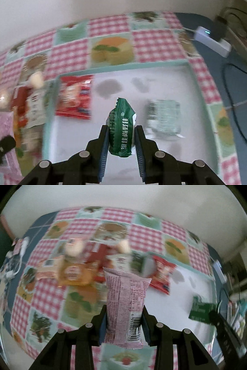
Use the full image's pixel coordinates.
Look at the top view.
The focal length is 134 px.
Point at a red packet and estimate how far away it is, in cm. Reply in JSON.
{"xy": [74, 99], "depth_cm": 23.4}
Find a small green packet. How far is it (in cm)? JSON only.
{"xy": [120, 127], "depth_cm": 10.7}
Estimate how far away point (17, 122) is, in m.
0.24
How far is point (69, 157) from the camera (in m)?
0.21
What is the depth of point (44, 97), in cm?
26.8
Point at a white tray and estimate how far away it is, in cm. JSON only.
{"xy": [124, 69], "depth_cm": 27.2}
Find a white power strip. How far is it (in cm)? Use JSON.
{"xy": [212, 41], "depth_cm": 29.2}
